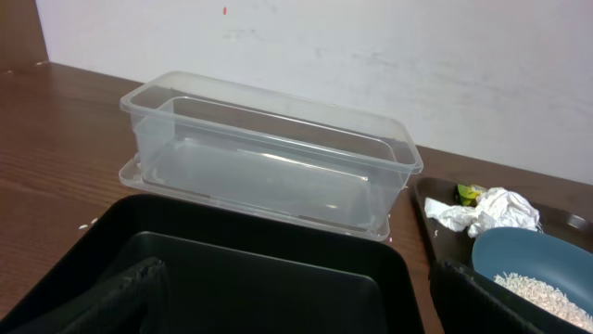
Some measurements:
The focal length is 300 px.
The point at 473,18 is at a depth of 49.5 cm.
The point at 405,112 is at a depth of 58.8 cm.
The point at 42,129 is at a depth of 40.7 cm.
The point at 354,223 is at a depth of 35.8 cm.
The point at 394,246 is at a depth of 34.9 cm.
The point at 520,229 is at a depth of 33.9 cm.
